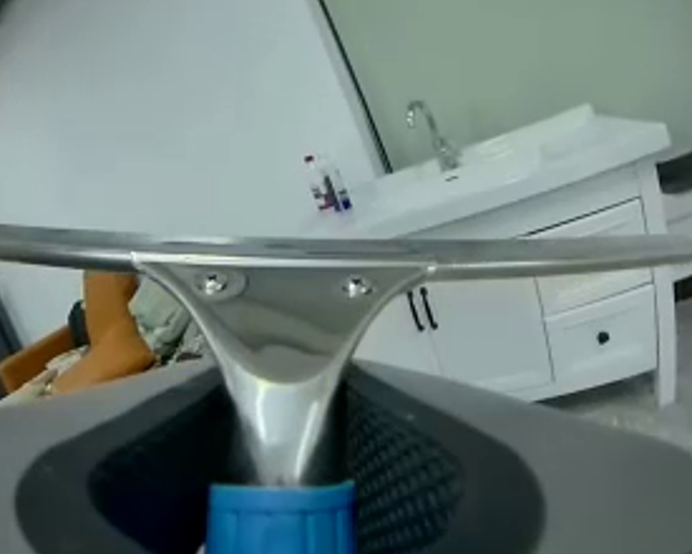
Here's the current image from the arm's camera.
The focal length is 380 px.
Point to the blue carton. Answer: no blue carton visible
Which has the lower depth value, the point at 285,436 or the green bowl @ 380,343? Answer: green bowl not found
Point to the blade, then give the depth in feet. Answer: 280,263, 0.4 ft
